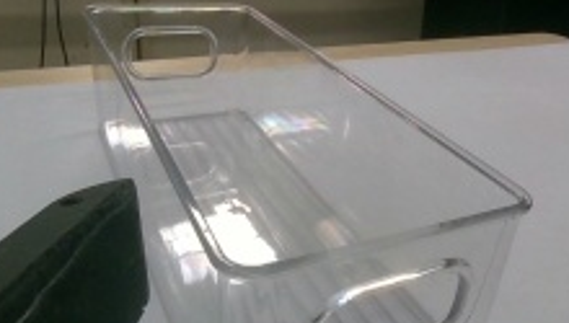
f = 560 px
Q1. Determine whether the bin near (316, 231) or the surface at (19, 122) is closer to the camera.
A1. The bin near (316, 231)

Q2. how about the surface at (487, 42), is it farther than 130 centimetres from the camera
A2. No

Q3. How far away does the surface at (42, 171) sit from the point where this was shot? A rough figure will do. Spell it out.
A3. Thirty-two centimetres

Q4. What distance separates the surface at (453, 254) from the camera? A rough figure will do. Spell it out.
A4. Sixteen centimetres

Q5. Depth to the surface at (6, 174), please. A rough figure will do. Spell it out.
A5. Thirty-two centimetres

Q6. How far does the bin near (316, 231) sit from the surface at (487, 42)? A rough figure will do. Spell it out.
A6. Fifty-one centimetres

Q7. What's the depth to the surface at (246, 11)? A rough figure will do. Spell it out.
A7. Thirty-six centimetres

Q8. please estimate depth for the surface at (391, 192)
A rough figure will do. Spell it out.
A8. Twenty-three centimetres

